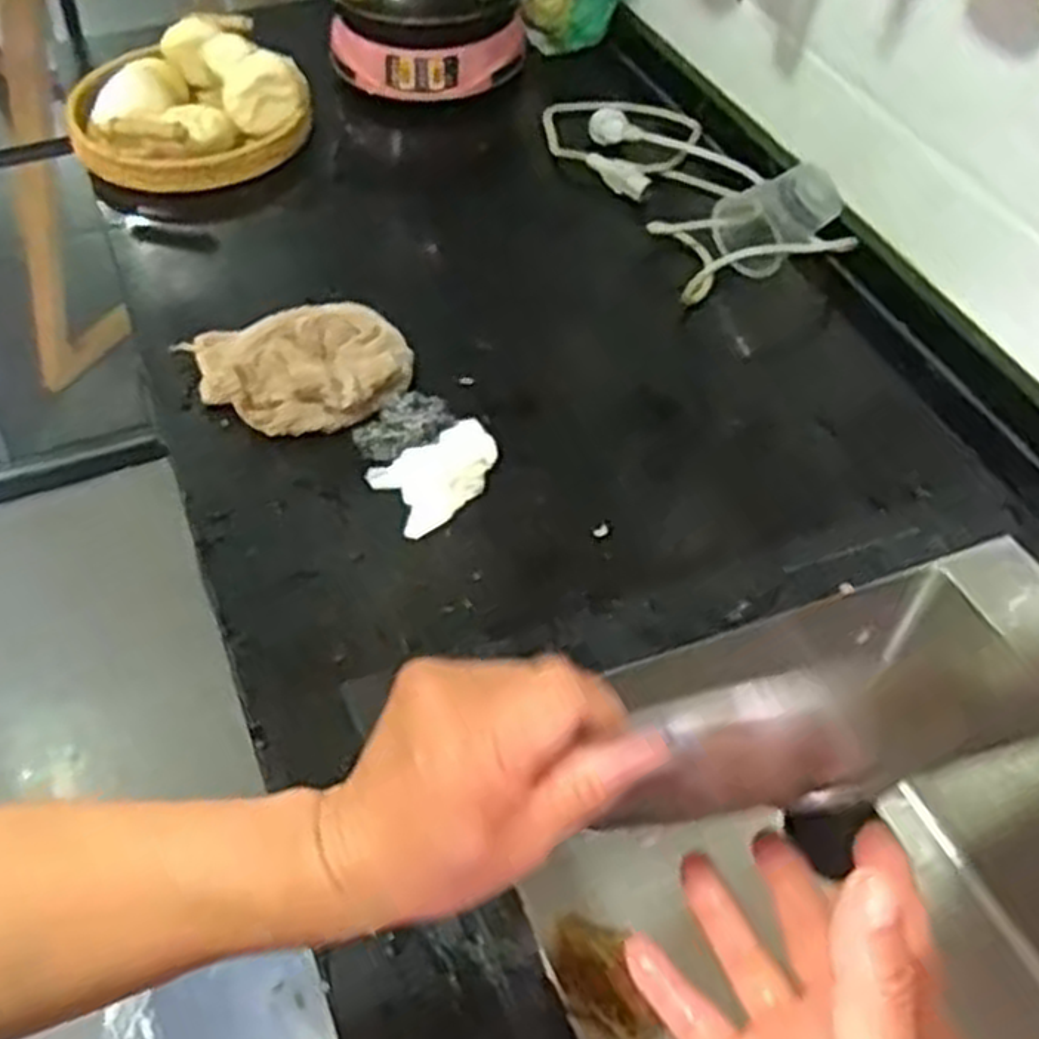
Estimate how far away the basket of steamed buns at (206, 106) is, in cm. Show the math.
Endpoints: (67, 107), (314, 107)
Actual size: about 23.5 cm
Size in the image = 314 - 67 = 247 px
Focal length: about 1090 px
Depth = focal length * actual size / size in the image = 1090 * 23.5 / 247 = 103.7 cm
